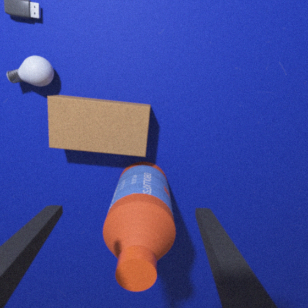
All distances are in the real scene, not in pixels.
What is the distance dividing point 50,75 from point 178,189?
214 millimetres

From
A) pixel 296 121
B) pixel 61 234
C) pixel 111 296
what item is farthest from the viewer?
pixel 111 296

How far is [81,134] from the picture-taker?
24.7 cm

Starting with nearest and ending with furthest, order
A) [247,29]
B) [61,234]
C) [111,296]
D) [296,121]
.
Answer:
1. [247,29]
2. [296,121]
3. [61,234]
4. [111,296]

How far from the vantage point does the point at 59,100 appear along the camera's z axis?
23.6cm

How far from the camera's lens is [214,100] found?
0.274 meters

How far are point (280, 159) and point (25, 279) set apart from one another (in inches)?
16.88

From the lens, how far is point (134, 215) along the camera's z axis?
18.6 cm

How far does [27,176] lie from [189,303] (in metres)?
0.329

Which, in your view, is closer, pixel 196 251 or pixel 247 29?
pixel 247 29

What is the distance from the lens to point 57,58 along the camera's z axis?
25.8cm

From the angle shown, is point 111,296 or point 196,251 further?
point 111,296

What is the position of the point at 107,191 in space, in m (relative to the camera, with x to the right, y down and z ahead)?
(-0.065, 0.053, 0.309)

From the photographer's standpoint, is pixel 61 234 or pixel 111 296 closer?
pixel 61 234

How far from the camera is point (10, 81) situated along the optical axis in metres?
0.245

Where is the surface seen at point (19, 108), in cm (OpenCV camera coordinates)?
(-16.8, -5.7, 27.4)

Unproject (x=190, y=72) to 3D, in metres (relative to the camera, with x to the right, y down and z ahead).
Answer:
(0.044, -0.098, 0.264)

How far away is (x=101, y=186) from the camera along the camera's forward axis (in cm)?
30.6

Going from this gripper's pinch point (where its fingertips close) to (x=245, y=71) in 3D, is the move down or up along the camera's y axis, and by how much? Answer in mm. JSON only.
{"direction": "up", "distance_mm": 128}

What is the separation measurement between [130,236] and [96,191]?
148 mm

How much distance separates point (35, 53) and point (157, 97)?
0.499 feet

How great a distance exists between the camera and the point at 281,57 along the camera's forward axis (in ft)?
0.855

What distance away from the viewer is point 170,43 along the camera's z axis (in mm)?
255

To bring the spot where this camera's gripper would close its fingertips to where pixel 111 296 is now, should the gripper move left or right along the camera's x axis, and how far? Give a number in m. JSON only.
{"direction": "left", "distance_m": 0.058}

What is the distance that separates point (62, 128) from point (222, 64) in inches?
7.87

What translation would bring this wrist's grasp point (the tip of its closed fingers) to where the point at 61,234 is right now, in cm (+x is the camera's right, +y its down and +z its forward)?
(-12.6, 9.3, 21.9)

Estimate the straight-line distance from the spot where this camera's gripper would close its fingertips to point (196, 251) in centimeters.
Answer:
27.4
